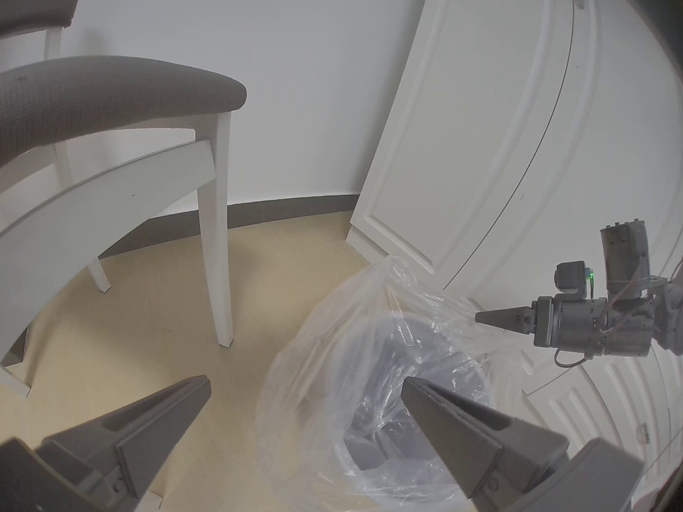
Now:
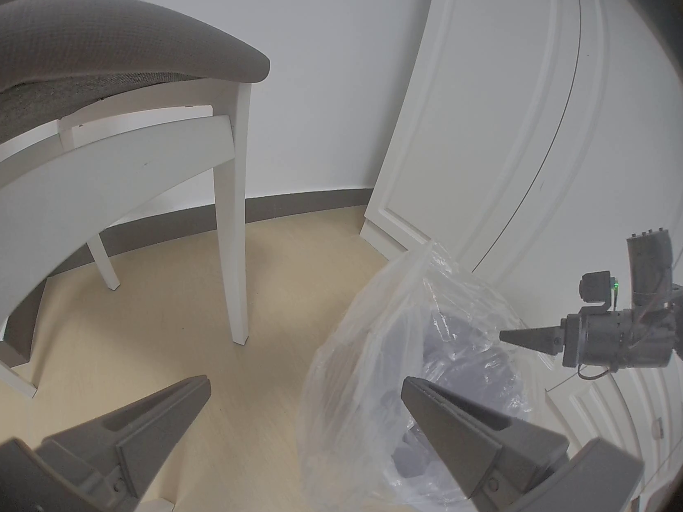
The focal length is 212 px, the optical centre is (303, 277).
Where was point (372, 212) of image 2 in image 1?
[357, 219]
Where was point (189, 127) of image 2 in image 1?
[172, 156]
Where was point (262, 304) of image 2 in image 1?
[247, 308]
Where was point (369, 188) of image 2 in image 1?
[356, 194]
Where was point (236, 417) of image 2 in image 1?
[221, 416]
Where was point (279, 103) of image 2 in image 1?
[268, 112]
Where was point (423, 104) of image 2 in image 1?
[408, 115]
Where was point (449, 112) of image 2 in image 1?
[432, 123]
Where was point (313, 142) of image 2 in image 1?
[300, 149]
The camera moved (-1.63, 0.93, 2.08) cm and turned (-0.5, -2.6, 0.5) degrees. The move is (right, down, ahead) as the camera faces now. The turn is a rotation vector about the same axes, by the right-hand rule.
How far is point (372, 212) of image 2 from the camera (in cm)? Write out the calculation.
In image 1: (357, 219)
Lens distortion: small
Without the rotation = (357, 219) rotated by (0.5, 2.6, -0.5) degrees = (367, 216)
Disparity in x = 367 - 372 = -5 px, too small to triangulate
Depth by eye ≈ 71.1 cm
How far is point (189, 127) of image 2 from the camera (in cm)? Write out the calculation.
In image 1: (172, 156)
Lens distortion: too large to triangulate
Depth by eye ≈ 11.2 cm
